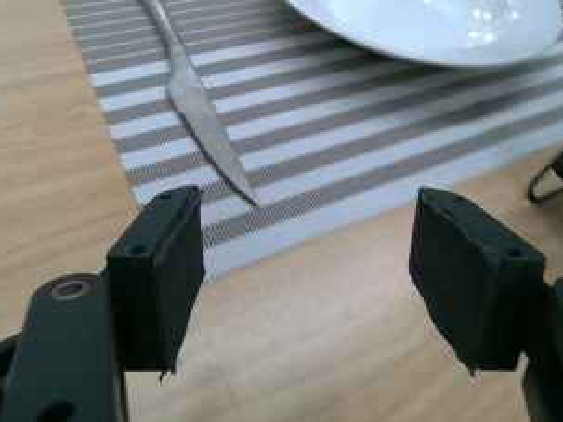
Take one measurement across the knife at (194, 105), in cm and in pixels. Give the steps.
True size ~ 1.9 cm
Edges: (179, 113), (209, 98)
Apparent size = sqrt((209 - 179)**2 + (113 - 98)**2) = 34 px
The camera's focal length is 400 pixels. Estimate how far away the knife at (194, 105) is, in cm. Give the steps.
Depth = focal length * true size / apparent size = 400 * 1.9 / 34 = 22.4 cm
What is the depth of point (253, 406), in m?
0.147
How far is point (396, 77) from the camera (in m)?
0.266
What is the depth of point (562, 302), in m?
0.067
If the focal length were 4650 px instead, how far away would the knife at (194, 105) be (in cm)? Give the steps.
Depth = focal length * true size / apparent size = 4650 * 1.9 / 34 = 259.9 cm
